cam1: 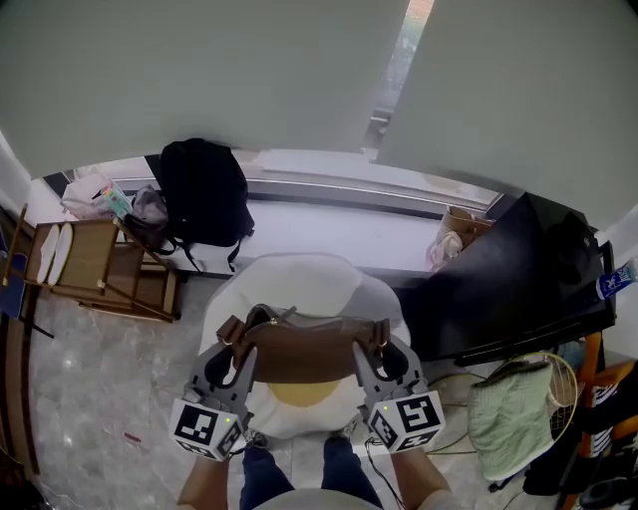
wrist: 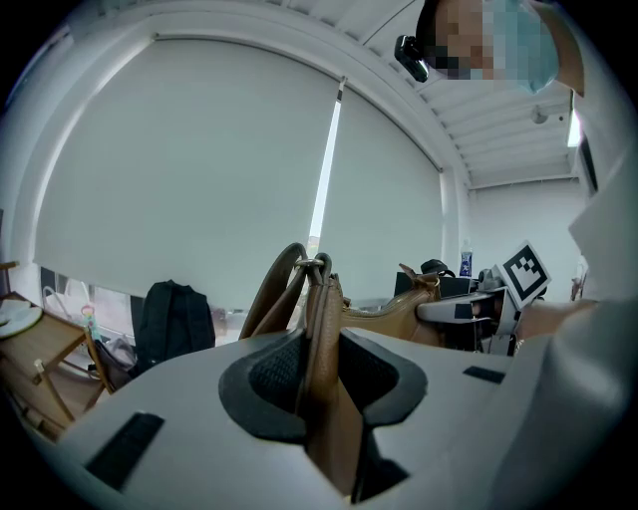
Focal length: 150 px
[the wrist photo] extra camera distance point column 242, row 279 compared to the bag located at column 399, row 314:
485 millimeters.
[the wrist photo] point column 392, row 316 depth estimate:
164 millimeters.
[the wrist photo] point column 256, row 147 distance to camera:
647 millimeters.
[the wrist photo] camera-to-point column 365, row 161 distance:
970 millimeters.
